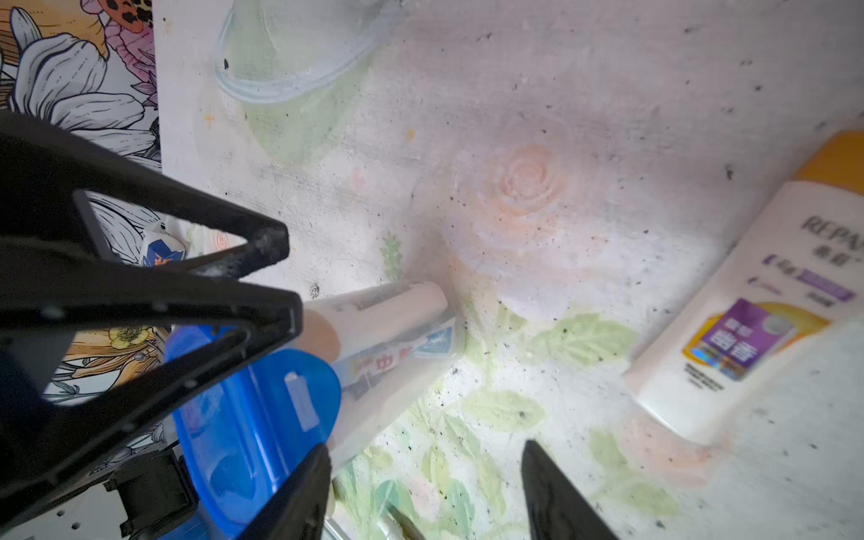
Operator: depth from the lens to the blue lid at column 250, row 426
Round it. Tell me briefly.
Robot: Close to 10 centimetres.
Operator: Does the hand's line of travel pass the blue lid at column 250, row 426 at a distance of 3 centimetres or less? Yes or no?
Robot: no
